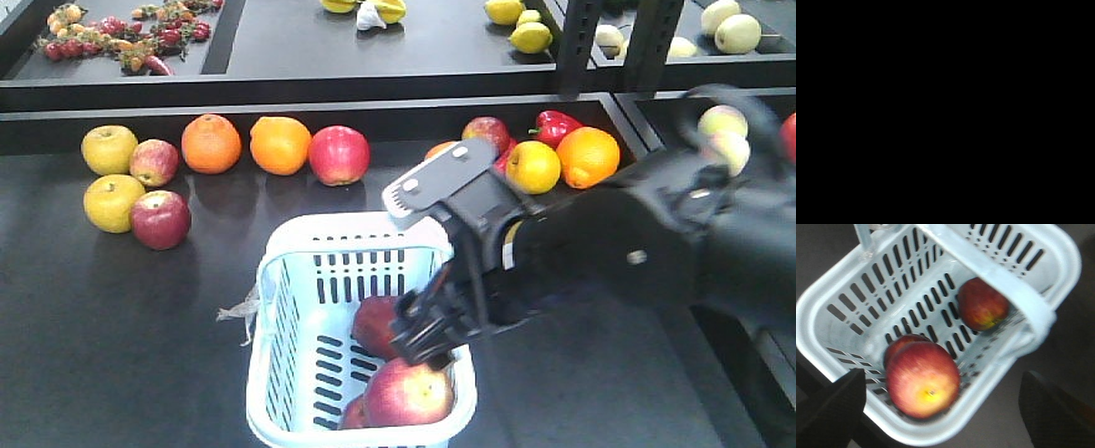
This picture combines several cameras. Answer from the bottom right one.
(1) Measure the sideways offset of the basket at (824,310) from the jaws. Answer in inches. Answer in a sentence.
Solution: Relative to the jaws, the side-to-side position of the basket at (824,310) is 4.7 inches left.
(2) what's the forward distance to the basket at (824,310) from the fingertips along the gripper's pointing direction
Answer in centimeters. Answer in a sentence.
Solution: In the pointing direction, the distance still to close between the jaws and the basket at (824,310) is 12.1 centimeters.
